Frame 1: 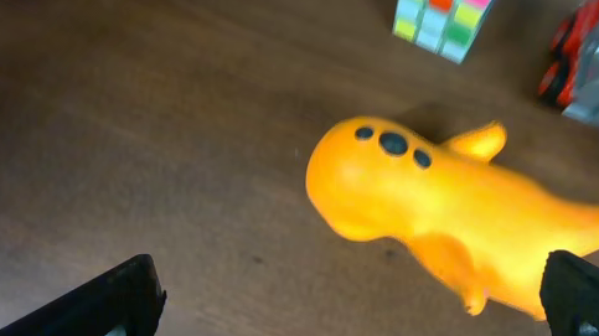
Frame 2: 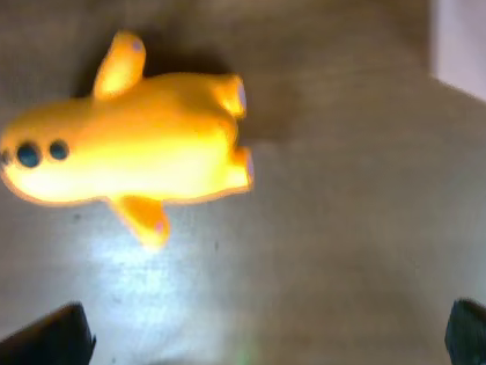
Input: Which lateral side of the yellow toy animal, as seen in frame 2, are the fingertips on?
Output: right
